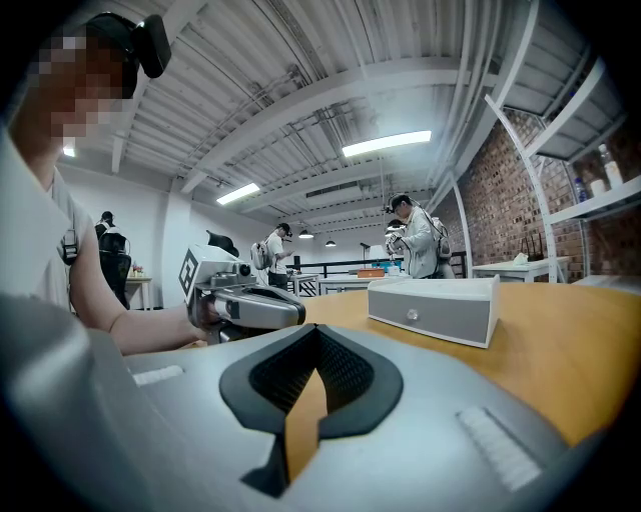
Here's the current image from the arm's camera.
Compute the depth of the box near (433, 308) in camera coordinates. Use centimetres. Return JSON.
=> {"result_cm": 27.0}
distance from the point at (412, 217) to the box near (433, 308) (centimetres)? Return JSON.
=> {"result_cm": 126.9}
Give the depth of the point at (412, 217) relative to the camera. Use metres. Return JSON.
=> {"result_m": 1.280}
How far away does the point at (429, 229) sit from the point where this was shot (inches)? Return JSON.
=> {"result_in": 44.2}
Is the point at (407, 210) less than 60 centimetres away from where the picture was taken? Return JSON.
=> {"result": false}
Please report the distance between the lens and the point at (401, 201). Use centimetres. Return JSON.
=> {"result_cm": 137.5}
